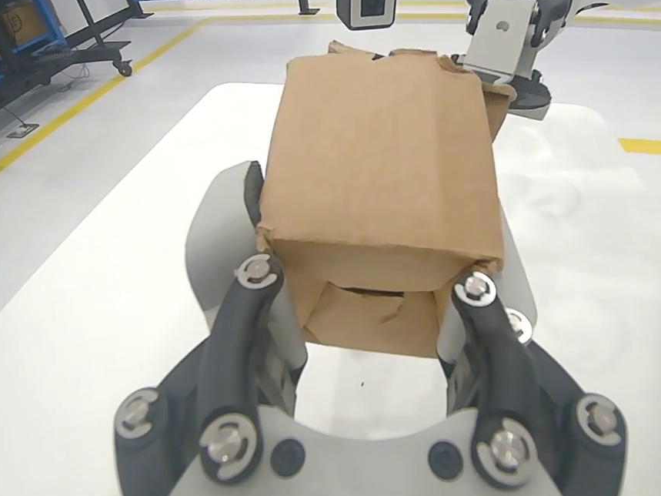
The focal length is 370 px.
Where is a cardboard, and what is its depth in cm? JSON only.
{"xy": [381, 202], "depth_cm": 10.2}
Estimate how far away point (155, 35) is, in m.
2.68
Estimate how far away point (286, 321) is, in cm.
9.2
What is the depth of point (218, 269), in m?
0.10
